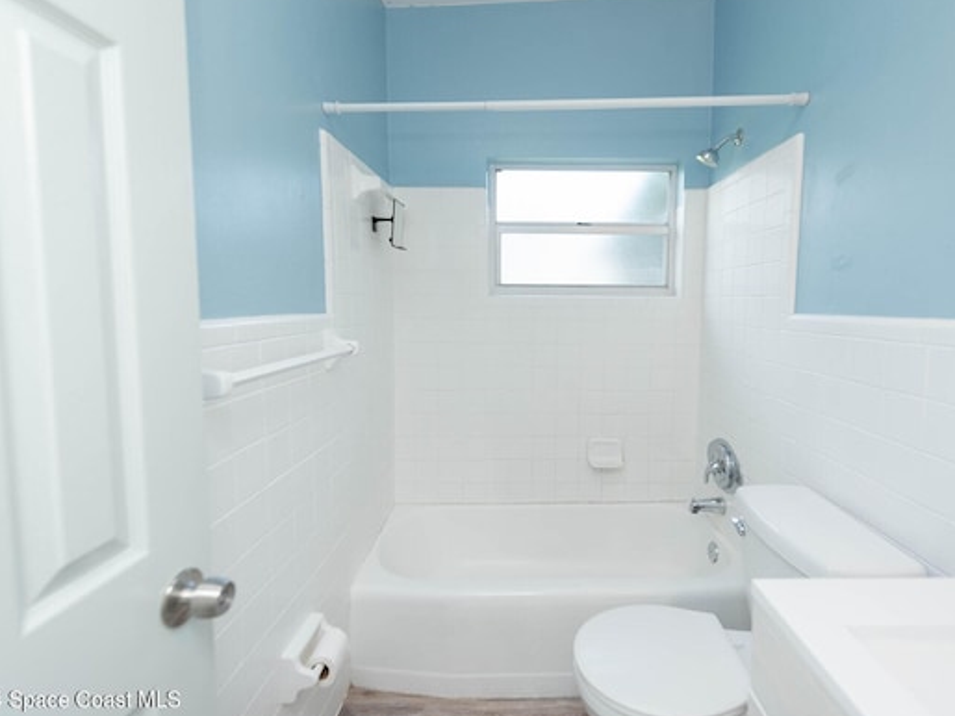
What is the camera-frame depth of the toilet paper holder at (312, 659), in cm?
123.4
